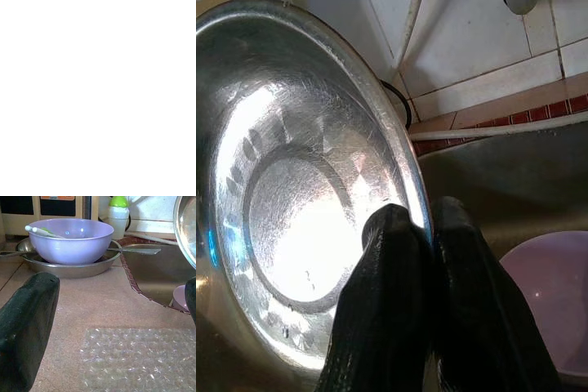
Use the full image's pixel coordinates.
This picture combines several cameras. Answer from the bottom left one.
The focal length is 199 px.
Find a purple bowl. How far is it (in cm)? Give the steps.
Location: (70, 240)
Opposite edges: (29, 241), (110, 241)
Span in the image = 110 - 29 = 81 px
Physical span: about 12.5 cm
Depth = focal length * physical span / span in the image = 199 * 12.5 / 81 = 30.7 cm
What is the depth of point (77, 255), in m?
0.299
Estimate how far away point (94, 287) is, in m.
0.295
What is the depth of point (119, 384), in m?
0.158
